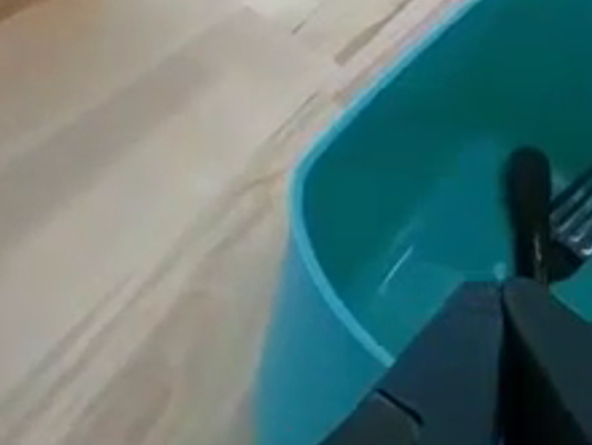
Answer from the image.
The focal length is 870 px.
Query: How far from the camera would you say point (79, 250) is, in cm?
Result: 24.1
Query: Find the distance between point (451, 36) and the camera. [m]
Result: 0.244
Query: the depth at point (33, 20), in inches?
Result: 11.6
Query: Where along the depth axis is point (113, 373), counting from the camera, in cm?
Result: 22.0
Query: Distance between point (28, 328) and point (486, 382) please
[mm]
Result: 167
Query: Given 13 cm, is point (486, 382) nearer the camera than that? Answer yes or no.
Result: yes
